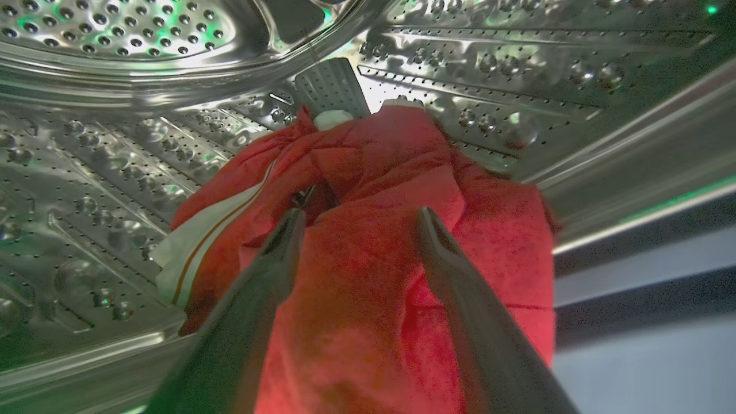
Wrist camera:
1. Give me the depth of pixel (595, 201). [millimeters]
113 millimeters.
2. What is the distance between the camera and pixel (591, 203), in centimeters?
11.4 centimeters.
